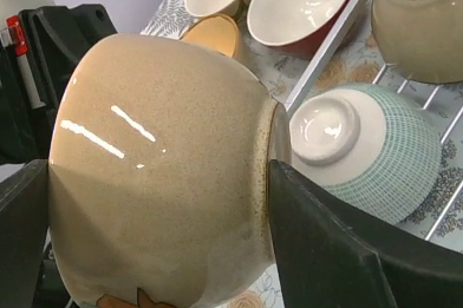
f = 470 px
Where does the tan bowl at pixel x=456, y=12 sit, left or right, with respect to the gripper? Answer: Right
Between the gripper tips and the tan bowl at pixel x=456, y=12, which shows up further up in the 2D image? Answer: The tan bowl at pixel x=456, y=12
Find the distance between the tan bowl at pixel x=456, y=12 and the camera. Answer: 28.4 cm
